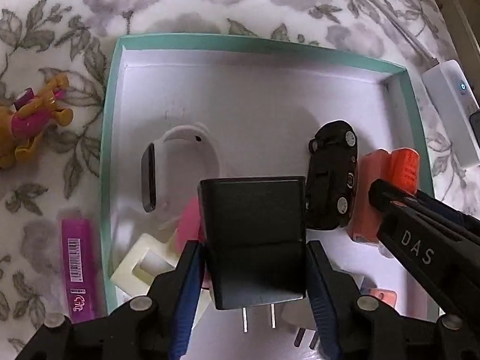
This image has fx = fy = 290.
**Question:** Suppose the robot spins its wrist half a turn around the camera's viewing axis. Would the black charger block at [253, 219] then appear left or right of the toy dog?
[1] right
[2] left
**Answer:** [2] left

**Question:** Which side of the toy dog would I tap, right or left as seen in the image, to move it farther from the black charger block at [253, 219]?
[1] left
[2] right
**Answer:** [2] right

